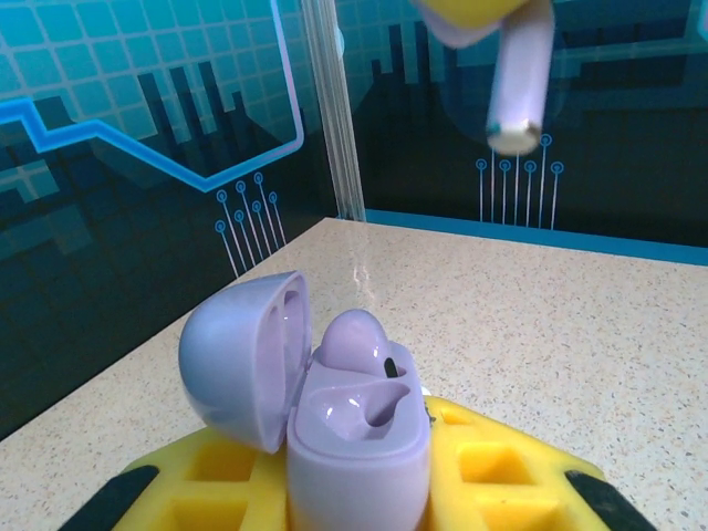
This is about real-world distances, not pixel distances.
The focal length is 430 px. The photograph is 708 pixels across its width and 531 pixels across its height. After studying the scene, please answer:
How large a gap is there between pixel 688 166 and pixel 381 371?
0.614 meters

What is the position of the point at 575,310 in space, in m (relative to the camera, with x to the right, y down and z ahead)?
(0.243, 0.050, 0.469)

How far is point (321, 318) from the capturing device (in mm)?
530

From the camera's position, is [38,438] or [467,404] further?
[38,438]

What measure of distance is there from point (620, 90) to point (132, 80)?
1.895 feet

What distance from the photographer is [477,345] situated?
44.4cm

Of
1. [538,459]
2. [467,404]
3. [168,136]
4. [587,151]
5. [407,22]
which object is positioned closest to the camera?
[538,459]

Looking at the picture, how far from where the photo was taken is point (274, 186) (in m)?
0.690

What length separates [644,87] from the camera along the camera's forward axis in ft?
1.659

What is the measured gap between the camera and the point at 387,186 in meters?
0.786

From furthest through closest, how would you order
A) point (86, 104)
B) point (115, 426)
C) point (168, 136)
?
point (168, 136) → point (86, 104) → point (115, 426)

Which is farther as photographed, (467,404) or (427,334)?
(427,334)

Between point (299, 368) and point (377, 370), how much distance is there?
14 mm

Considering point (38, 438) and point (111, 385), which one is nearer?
point (38, 438)

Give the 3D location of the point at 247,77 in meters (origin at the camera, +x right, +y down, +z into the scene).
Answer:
(-0.152, -0.267, 0.611)

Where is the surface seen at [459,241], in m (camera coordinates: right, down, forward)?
(0.159, -0.035, 0.648)

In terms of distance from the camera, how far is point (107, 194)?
18.95 inches

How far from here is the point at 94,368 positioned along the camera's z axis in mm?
499

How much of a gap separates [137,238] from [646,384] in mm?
552

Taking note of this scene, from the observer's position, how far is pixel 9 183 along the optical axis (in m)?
0.407

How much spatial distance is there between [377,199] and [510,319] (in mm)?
409

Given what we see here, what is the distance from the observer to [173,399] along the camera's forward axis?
1.452 feet

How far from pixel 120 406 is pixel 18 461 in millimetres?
92
